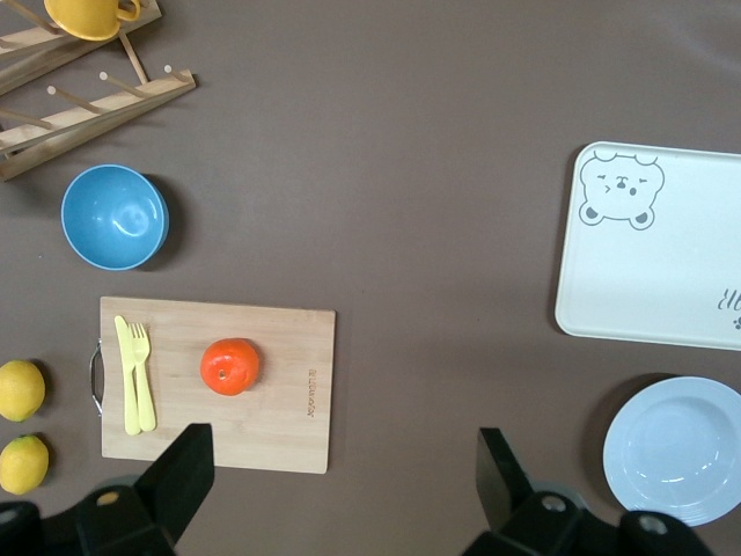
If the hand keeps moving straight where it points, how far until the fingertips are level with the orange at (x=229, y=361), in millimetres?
405 mm

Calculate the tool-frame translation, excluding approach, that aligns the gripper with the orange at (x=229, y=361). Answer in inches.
left 6.9 in and down 2.9 in

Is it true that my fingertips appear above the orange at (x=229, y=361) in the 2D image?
no

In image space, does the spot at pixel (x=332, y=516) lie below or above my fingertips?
below

